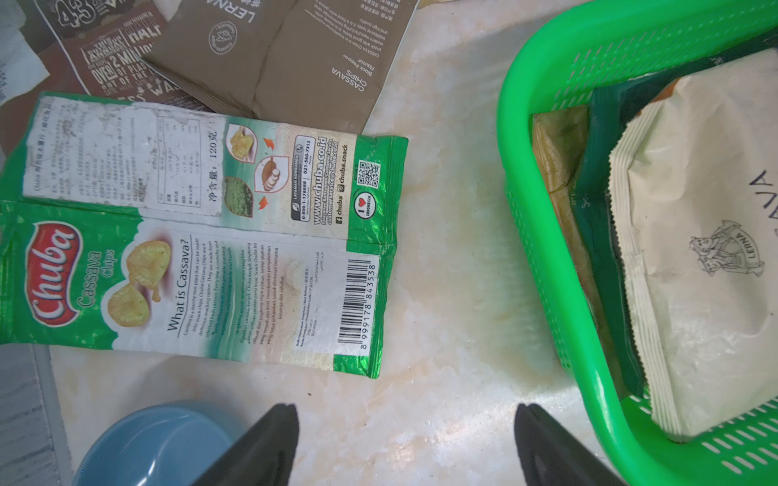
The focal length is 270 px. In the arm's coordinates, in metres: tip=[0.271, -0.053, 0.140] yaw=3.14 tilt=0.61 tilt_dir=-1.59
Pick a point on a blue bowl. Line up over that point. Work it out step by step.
Blue bowl: at (161, 442)
Spot straight below the gripper: (395, 344)
Offset right in the image ~ -0.180 m
Offset up in the image ~ -0.064 m
Image right, in the arm's axes = (cos(yaw), sin(yaw)) = (cos(3.14), sin(3.14)) = (-1.000, 0.002)
Image up, in the arm's axes = (-sin(yaw), cos(yaw)) = (-0.002, -1.000)
Move = offset right * image right + offset up * image up = -0.180 * (-1.000, 0.002) + (-0.064) * (-0.002, -1.000) = (0.180, 0.064) m
New position = tip + move = (0.271, -0.053) + (0.180, 0.064) = (0.451, 0.011) m
Distance to move = sqrt(0.180**2 + 0.064**2) = 0.191 m
Lined up already (within 0.02 m)? 0.191 >= 0.02, so no
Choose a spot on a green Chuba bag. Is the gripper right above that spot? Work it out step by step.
Green Chuba bag: at (201, 235)
Spot straight below the gripper: (395, 344)
Offset right in the image ~ -0.154 m
Offset up in the image ~ 0.082 m
Image right, in the arm's axes = (cos(yaw), sin(yaw)) = (cos(3.14), sin(3.14)) = (-1.000, 0.002)
Image up, in the arm's axes = (-sin(yaw), cos(yaw)) = (-0.002, -1.000)
Move = offset right * image right + offset up * image up = -0.154 * (-1.000, 0.002) + 0.082 * (-0.002, -1.000) = (0.154, -0.082) m
New position = tip + move = (0.271, -0.053) + (0.154, -0.082) = (0.425, -0.135) m
Distance to move = sqrt(0.154**2 + (-0.082)**2) = 0.174 m
Lined up (within 0.02 m)? 0.174 >= 0.02, so no
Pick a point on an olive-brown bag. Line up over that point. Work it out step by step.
Olive-brown bag: at (274, 55)
Spot straight below the gripper: (395, 344)
Offset right in the image ~ -0.094 m
Offset up in the image ~ 0.213 m
Image right, in the arm's axes = (cos(yaw), sin(yaw)) = (cos(3.14), sin(3.14)) = (-1.000, 0.002)
Image up, in the arm's axes = (-sin(yaw), cos(yaw)) = (-0.002, -1.000)
Move = offset right * image right + offset up * image up = -0.094 * (-1.000, 0.002) + 0.213 * (-0.002, -1.000) = (0.094, -0.213) m
New position = tip + move = (0.271, -0.053) + (0.094, -0.213) = (0.365, -0.266) m
Distance to move = sqrt(0.094**2 + (-0.213)**2) = 0.233 m
Lined up already (within 0.02 m)? 0.233 >= 0.02, so no
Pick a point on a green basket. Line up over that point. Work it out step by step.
Green basket: at (543, 211)
Spot straight below the gripper: (395, 344)
Offset right in the image ~ 0.076 m
Offset up in the image ~ 0.076 m
Image right, in the arm's axes = (cos(yaw), sin(yaw)) = (cos(3.14), sin(3.14)) = (-1.000, 0.002)
Image up, in the arm's axes = (-sin(yaw), cos(yaw)) = (-0.002, -1.000)
Move = offset right * image right + offset up * image up = 0.076 * (-1.000, 0.002) + 0.076 * (-0.002, -1.000) = (-0.076, -0.076) m
New position = tip + move = (0.271, -0.053) + (-0.076, -0.076) = (0.195, -0.129) m
Distance to move = sqrt((-0.076)**2 + (-0.076)**2) = 0.107 m
Lined up already (within 0.02 m)? 0.107 >= 0.02, so no
